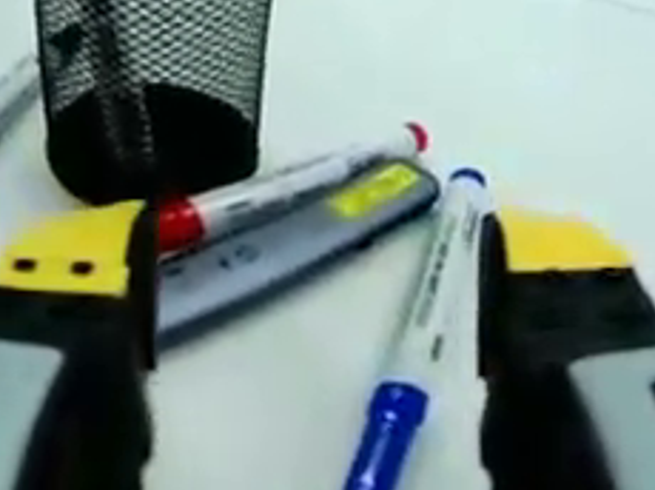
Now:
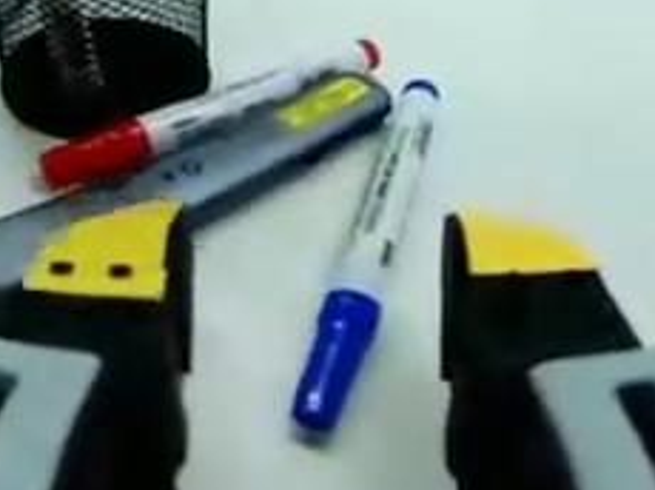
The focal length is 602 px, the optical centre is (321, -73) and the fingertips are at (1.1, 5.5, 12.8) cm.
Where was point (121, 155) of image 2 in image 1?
[172, 234]
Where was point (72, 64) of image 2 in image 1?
[127, 144]
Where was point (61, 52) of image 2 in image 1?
[116, 132]
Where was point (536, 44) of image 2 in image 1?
[577, 127]
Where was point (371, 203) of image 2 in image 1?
[422, 297]
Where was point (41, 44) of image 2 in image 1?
[96, 117]
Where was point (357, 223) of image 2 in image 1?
[407, 315]
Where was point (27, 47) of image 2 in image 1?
[76, 108]
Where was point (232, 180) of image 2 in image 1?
[284, 268]
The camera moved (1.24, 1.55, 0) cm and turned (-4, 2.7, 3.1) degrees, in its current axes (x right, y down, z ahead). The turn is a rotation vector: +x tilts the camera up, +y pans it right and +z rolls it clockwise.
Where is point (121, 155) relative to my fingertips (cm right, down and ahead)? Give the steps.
In image 1: (172, 234)
Lens distortion: too large to triangulate
Depth by eye ≈ 16.0 cm
Right of the camera ≈ -5.9 cm
Down from the camera ≈ 6.7 cm
From the fingertips = (right, down, depth) - fingertips = (-5.9, 6.7, 16.0) - (1.1, 5.5, 12.8) = (-7.0, 1.2, 3.2) cm
Would closing now pinch that exact spot? no
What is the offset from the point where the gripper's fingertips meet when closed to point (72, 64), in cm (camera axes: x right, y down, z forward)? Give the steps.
In image 1: (127, 144)
Lens distortion: too large to triangulate
Depth by eye ≈ 16.6 cm
Right of the camera ≈ -7.4 cm
Down from the camera ≈ 4.1 cm
From the fingertips = (right, down, depth) - fingertips = (-7.4, 4.1, 16.6) - (1.1, 5.5, 12.8) = (-8.5, -1.4, 3.8) cm
Would closing now pinch that exact spot? no
